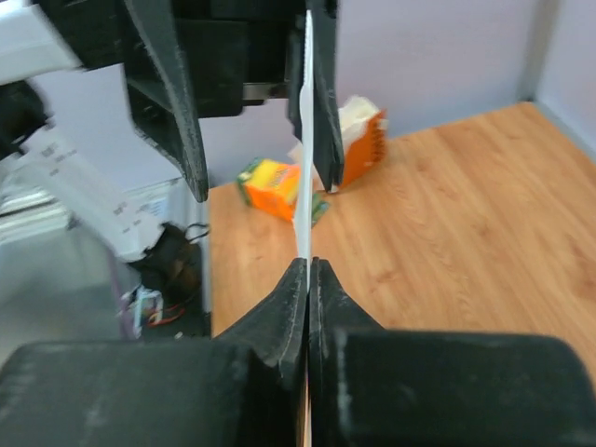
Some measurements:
The spot at [430, 258] sits 631 mm from the camera.
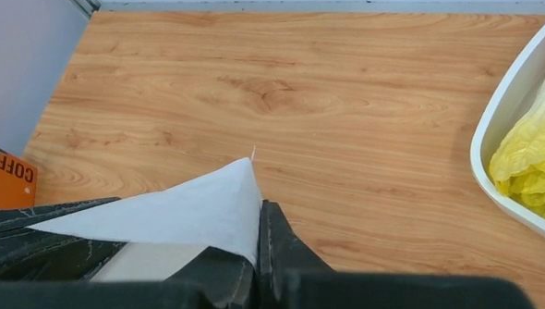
The spot at [191, 52] sits 658 mm from the camera.
